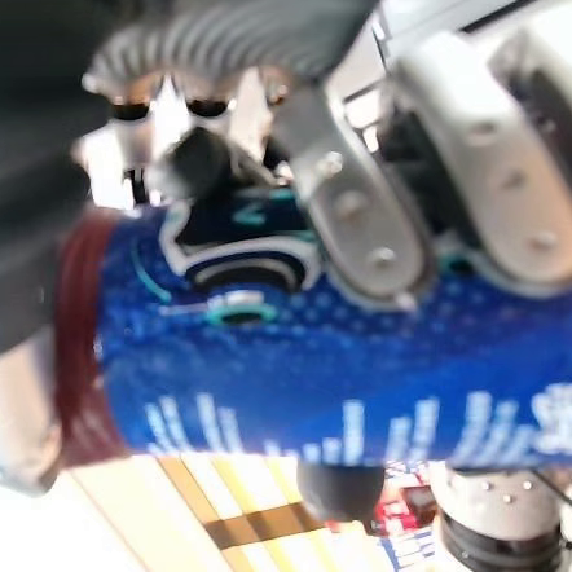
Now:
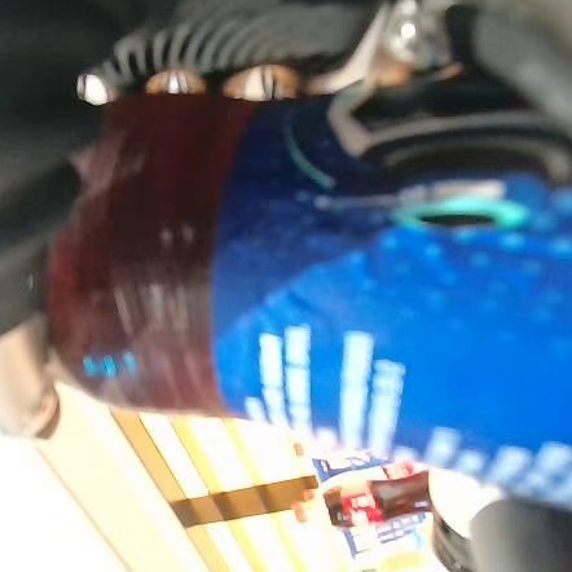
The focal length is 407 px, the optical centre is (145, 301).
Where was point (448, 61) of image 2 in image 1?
moved
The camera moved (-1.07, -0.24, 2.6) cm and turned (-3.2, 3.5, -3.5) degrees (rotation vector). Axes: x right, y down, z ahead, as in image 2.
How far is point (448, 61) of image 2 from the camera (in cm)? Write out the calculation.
In image 1: it moved, so can't triangulate
Depth ≈ 6.5 cm
